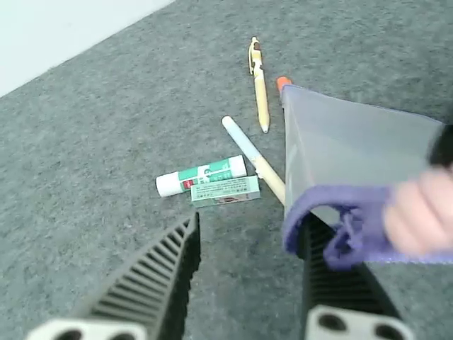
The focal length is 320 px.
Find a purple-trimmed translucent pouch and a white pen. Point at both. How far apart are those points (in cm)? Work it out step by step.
Purple-trimmed translucent pouch: at (362, 249), depth: about 8.7 cm
White pen: at (265, 171), depth: about 28.6 cm
Difference in the image plane: about 2.0 cm
Depth difference = 28.6 - 8.7 = 19.9 cm
Distance = sqrt(difference in the image plane^2 + depth difference^2) = sqrt(2.0^2 + 19.9^2) = 20.0 cm
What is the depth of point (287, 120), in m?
0.312
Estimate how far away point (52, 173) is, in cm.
34.6
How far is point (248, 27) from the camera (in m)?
0.416
